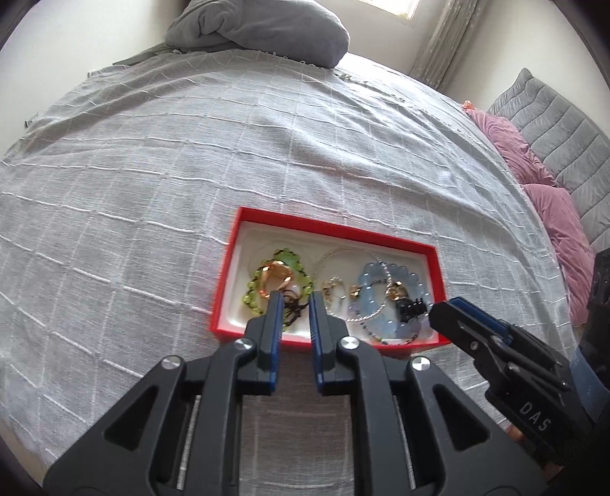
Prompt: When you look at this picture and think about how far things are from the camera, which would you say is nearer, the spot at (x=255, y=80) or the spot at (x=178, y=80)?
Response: spot at (x=178, y=80)

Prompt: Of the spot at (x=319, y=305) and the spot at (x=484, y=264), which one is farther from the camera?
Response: spot at (x=484, y=264)

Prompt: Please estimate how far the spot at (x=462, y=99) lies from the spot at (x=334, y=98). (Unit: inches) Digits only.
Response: 87.8

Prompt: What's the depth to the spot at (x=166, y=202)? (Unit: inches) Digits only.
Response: 8.7

